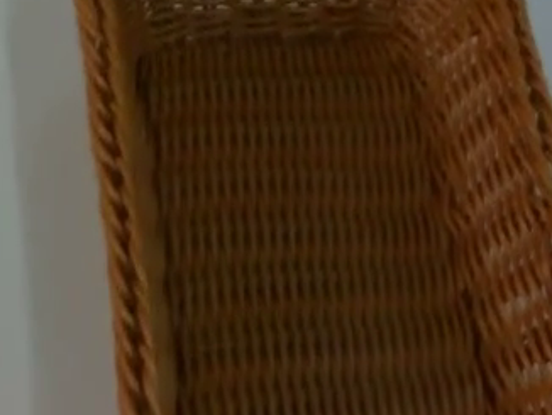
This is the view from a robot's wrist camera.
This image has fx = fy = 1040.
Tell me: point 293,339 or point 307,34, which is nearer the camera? point 293,339
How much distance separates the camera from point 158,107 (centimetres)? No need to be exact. 46
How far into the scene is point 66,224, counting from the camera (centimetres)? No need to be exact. 43
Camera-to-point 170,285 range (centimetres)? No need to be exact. 42
